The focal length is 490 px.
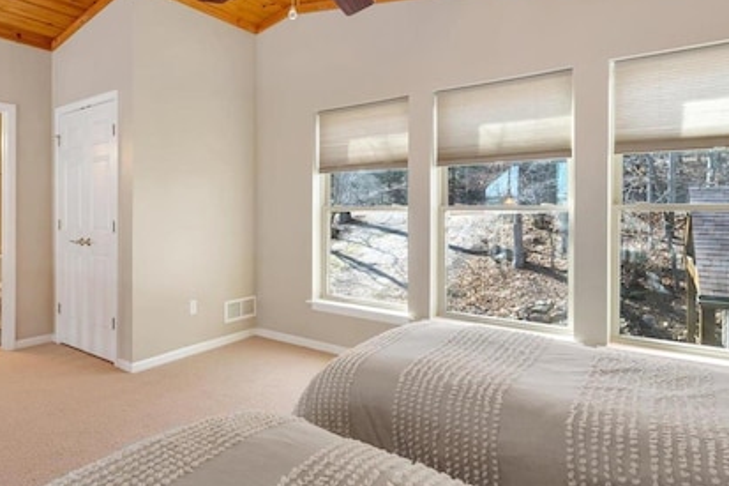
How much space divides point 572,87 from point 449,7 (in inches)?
42.2

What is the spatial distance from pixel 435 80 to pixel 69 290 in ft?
11.8

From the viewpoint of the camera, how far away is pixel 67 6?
3637 mm

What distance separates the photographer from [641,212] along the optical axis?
340cm

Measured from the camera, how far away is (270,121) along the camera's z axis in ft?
14.9

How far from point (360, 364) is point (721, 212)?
8.19 ft

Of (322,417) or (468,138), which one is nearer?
(322,417)

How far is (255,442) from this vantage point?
120 centimetres

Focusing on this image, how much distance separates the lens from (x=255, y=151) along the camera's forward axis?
4631 millimetres

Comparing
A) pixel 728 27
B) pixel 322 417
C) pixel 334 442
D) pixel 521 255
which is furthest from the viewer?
pixel 521 255

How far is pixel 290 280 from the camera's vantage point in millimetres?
4510

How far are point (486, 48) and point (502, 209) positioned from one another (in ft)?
3.83

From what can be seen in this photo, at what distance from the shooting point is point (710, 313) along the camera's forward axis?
3331mm

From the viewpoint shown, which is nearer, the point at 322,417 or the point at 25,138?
the point at 322,417

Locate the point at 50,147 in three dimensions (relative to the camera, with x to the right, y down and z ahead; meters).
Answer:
(-2.95, -0.89, 4.13)

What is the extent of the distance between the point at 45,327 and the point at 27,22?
2731mm

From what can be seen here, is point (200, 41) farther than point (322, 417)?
Yes

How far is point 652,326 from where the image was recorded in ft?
11.3

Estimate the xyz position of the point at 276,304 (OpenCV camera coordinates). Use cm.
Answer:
(-86, 58, 461)

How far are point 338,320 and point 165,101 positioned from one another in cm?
235

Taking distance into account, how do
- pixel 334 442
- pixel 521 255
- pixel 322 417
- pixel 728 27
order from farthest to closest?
pixel 521 255, pixel 728 27, pixel 322 417, pixel 334 442

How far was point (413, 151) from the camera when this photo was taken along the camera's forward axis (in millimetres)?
3916

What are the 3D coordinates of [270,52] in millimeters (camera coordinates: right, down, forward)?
(-915, -1843, 4511)
